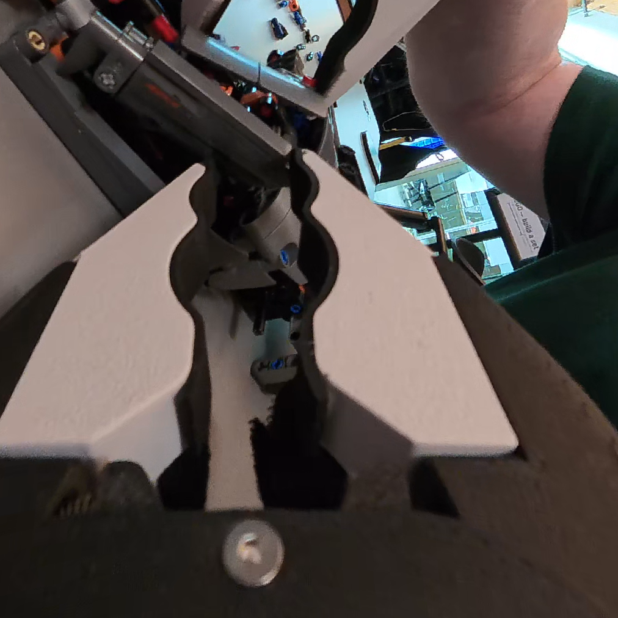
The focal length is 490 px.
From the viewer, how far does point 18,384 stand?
0.070 meters

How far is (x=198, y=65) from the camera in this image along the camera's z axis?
0.134m

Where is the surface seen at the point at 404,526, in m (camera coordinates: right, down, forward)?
(0.009, 0.021, 0.058)

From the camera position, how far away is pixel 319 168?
0.384 feet

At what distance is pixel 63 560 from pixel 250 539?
0.019m

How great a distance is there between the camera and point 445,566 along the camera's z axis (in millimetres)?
56

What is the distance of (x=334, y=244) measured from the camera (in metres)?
0.097

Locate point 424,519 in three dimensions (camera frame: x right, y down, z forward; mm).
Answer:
(11, 21, 59)

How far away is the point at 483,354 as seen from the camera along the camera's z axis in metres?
0.081

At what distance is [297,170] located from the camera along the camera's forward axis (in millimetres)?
121

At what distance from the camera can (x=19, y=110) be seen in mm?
119

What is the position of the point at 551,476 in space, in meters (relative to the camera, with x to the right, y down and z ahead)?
(0.028, 0.018, 0.068)

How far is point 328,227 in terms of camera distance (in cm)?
10.1
